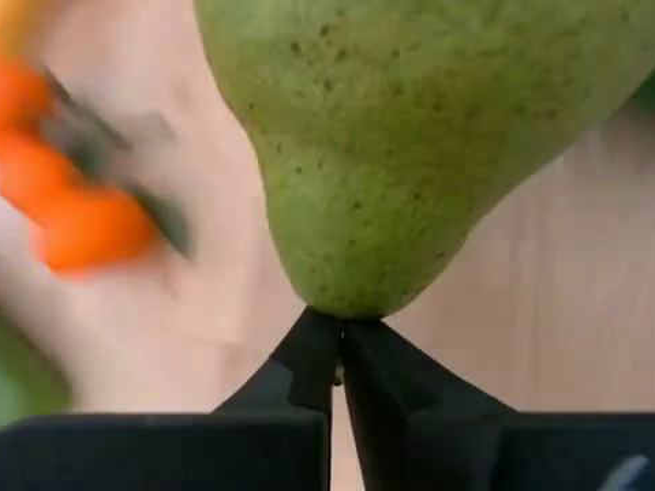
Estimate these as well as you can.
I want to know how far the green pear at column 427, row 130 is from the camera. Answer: About 0.062 metres from the camera.
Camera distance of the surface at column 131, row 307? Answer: 0.191 metres, roughly.
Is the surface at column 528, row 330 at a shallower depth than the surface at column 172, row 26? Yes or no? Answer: yes
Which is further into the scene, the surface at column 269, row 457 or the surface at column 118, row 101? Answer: The surface at column 118, row 101 is more distant.
